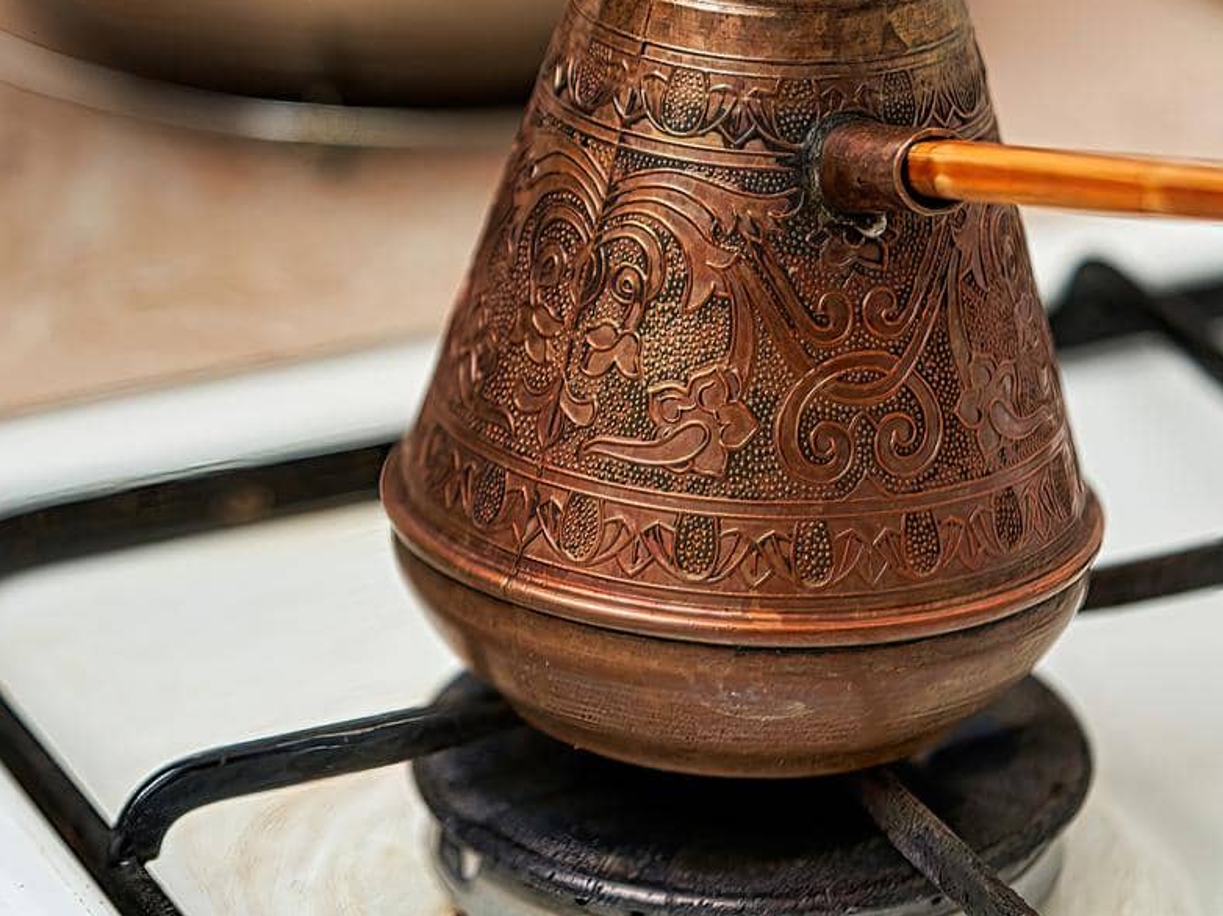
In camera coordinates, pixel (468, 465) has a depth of 58.0 cm.
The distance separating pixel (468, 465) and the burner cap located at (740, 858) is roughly 6.2 cm.
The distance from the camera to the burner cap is 58.7 cm.
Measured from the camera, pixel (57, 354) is 79.3 cm away.
